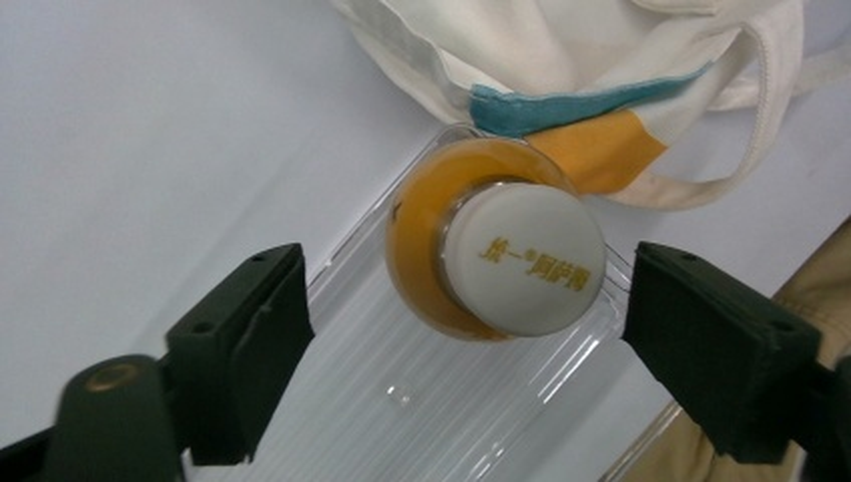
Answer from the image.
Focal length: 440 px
Length of the straight line joining the orange bottle at (456, 235) and the white cap at (522, 260)? Tell me briefly.
Answer: Around 1.3 cm.
distance from camera to the orange bottle at (456, 235)? Tell me briefly.
Answer: About 8.5 cm from the camera.
How wide should I open the fingers to get around the white cap at (522, 260)? Answer in a sentence.
Answer: It measures about 3.2 cm.
